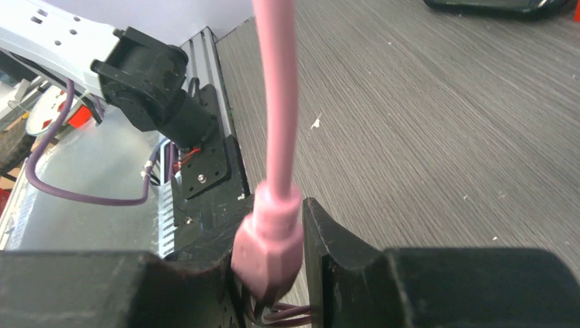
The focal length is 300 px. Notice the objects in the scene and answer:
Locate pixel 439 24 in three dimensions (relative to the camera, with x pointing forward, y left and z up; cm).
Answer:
(31.8, -16.6, 15.5)

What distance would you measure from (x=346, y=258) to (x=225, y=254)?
3.1 cm

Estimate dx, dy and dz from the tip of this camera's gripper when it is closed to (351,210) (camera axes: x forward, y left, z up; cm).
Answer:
(11.3, -6.0, -2.0)

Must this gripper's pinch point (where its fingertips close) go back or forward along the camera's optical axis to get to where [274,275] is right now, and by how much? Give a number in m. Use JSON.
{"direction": "back", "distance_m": 0.065}

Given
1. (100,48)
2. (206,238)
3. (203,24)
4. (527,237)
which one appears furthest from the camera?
(203,24)

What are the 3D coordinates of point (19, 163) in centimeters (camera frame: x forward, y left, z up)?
(139.0, 126.8, 1.9)

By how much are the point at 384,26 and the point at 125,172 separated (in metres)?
0.440

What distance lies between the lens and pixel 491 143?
9.18 inches

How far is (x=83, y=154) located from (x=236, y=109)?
0.384m

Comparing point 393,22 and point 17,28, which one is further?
point 393,22

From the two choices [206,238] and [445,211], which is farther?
[445,211]

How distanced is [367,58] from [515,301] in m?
0.353

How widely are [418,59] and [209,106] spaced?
0.285m

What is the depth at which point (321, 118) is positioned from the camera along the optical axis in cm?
33.4

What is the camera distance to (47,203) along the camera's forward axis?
22.17 inches

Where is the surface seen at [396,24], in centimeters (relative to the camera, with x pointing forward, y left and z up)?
(35.1, -13.1, 17.2)

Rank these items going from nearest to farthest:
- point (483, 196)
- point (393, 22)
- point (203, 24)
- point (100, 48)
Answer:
point (483, 196) → point (100, 48) → point (393, 22) → point (203, 24)

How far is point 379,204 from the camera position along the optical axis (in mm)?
253

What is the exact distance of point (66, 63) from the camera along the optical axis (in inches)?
11.43

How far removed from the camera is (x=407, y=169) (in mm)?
256

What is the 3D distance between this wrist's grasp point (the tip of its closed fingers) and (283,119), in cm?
8.2

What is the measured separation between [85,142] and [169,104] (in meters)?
0.410

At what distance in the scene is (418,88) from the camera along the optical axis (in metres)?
0.292

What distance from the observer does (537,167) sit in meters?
0.210

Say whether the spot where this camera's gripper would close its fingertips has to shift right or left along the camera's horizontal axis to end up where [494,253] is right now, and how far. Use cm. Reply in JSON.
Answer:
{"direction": "right", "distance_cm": 2.7}

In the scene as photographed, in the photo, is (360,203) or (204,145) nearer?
(360,203)

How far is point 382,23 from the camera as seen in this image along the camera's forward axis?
0.364 metres
